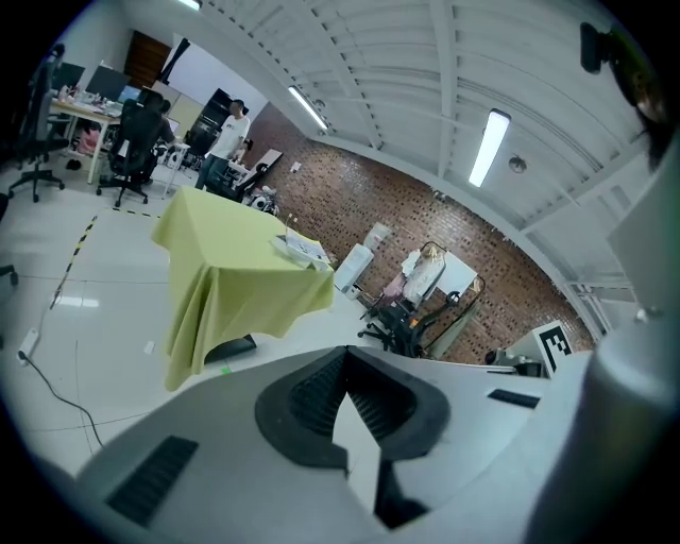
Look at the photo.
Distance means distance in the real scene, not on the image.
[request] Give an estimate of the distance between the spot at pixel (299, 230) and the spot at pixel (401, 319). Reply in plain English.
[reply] Somewhere around 293 cm.
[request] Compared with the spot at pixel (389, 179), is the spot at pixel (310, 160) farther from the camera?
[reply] yes
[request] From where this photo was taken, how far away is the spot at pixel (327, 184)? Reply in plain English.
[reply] That's 347 cm.
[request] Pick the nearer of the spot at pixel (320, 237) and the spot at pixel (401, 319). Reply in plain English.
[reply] That's the spot at pixel (401, 319).
